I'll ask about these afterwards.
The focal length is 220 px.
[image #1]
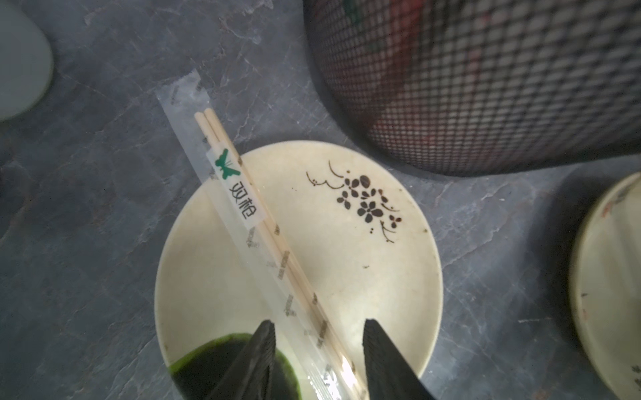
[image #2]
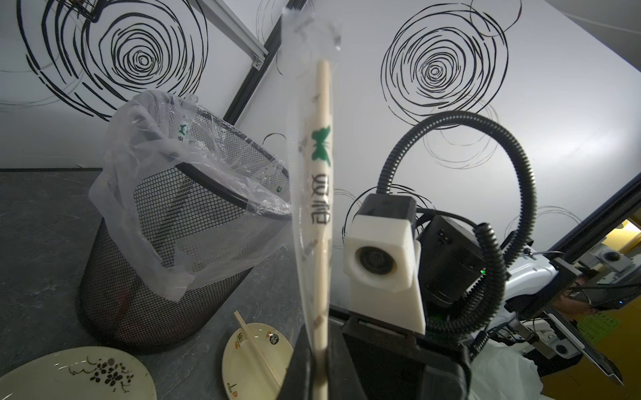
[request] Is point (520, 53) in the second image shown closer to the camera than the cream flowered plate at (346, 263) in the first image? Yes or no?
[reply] no
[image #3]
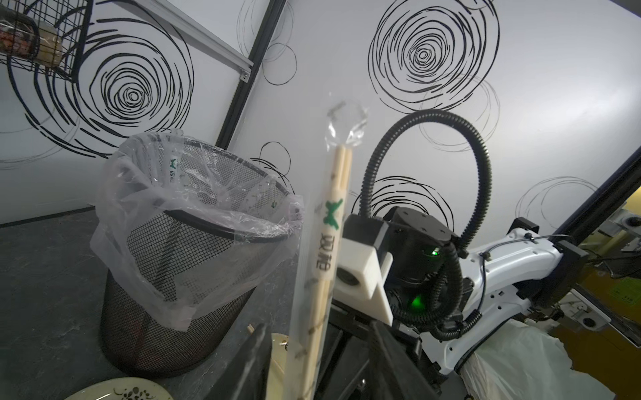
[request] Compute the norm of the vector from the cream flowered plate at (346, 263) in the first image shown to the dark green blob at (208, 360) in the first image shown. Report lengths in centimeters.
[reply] 8.8 cm
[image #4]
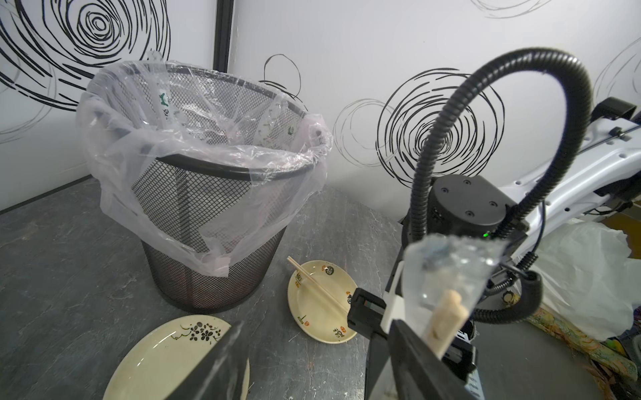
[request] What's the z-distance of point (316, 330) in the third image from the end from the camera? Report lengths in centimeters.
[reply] 7.4 cm
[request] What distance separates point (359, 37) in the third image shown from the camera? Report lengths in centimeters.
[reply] 65.2 cm
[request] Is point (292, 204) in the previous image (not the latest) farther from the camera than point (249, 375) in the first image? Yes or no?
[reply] yes
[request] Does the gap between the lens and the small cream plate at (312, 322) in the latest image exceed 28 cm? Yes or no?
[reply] yes
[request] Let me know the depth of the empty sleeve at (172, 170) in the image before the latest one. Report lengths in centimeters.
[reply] 33.1 cm
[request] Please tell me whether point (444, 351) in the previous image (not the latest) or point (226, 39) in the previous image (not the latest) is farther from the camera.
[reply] point (226, 39) in the previous image (not the latest)
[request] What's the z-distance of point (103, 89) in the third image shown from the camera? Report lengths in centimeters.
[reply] 43.5 cm
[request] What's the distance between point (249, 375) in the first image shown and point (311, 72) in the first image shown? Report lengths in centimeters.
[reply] 15.1 cm
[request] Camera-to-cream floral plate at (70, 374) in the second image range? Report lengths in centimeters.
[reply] 24.5 cm
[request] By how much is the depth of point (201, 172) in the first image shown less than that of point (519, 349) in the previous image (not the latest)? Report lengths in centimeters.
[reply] 49.3 cm
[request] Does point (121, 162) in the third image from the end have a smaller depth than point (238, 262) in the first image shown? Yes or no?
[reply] no
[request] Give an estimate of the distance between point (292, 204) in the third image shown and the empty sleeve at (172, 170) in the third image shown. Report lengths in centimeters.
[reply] 18.4 cm
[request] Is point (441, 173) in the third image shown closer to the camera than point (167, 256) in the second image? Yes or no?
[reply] no
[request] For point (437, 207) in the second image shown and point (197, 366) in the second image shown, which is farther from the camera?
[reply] point (437, 207) in the second image shown
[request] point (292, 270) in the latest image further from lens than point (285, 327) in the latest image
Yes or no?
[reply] yes
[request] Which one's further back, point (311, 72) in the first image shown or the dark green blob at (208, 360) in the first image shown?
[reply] point (311, 72) in the first image shown
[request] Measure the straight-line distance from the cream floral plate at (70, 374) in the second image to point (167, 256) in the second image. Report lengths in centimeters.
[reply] 17.4 cm
